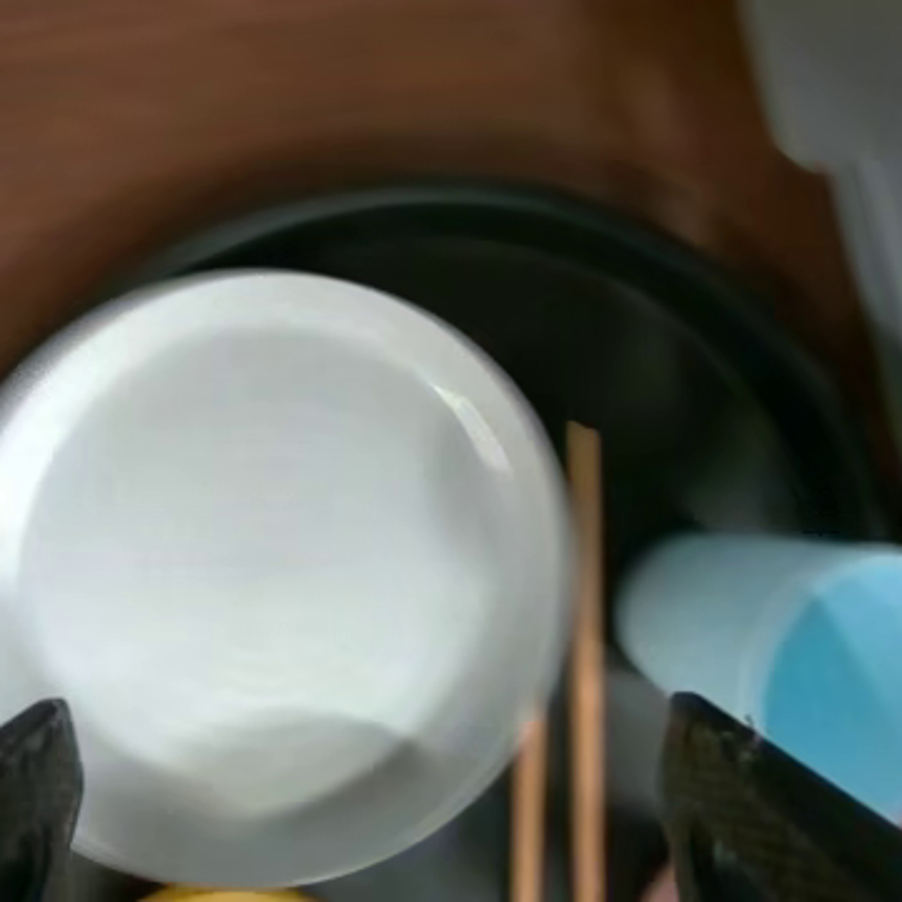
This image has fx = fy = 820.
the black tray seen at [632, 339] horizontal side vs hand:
right
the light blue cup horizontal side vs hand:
right
